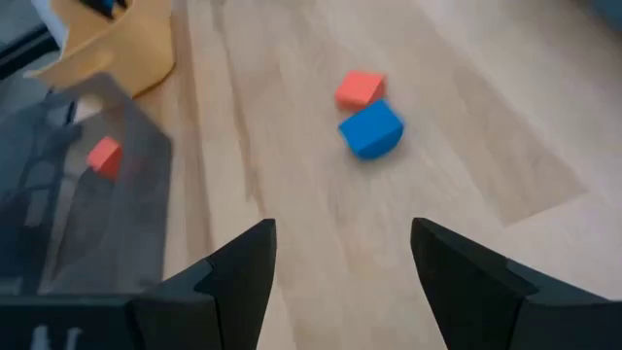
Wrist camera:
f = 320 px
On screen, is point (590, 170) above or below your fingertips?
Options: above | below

above

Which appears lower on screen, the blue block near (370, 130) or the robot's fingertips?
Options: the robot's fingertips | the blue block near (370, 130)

the robot's fingertips

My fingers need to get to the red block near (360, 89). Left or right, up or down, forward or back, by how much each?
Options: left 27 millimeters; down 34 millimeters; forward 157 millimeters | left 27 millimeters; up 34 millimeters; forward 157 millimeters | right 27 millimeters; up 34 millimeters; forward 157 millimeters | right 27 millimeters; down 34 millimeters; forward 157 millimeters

right 27 millimeters; up 34 millimeters; forward 157 millimeters

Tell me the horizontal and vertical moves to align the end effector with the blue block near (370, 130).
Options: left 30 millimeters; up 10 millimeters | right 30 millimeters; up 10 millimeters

right 30 millimeters; up 10 millimeters

